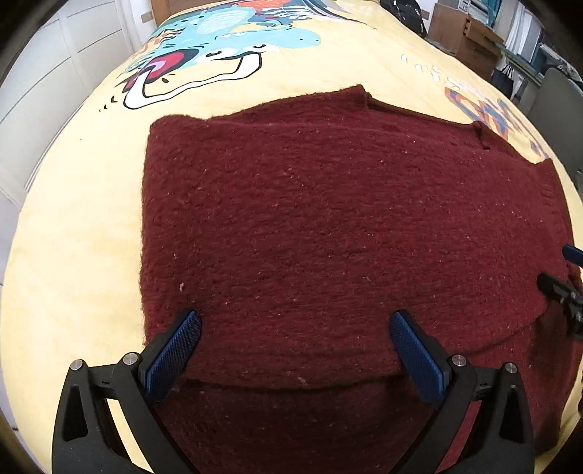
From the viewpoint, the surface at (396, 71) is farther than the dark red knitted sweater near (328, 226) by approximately 13.1cm.
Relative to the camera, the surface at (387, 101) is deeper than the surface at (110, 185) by 5.1cm.
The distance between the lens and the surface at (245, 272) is 12.0cm.
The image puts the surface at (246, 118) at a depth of 16.5cm.
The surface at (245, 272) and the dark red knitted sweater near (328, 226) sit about 5.4cm from each other.
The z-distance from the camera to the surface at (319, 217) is 13.2cm.
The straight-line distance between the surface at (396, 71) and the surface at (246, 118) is 29.4cm.
